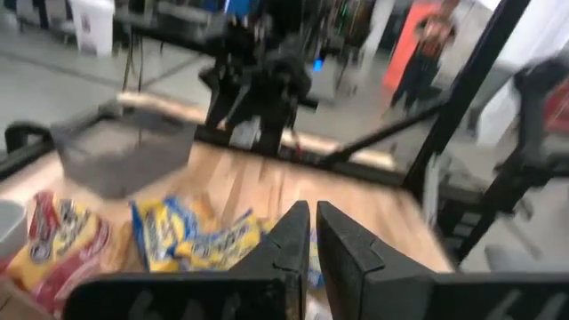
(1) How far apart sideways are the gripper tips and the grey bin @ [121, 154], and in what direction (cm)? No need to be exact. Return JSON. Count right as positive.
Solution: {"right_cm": -26}
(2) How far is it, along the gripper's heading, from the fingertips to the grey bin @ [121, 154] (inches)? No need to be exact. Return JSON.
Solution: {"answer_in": 12}
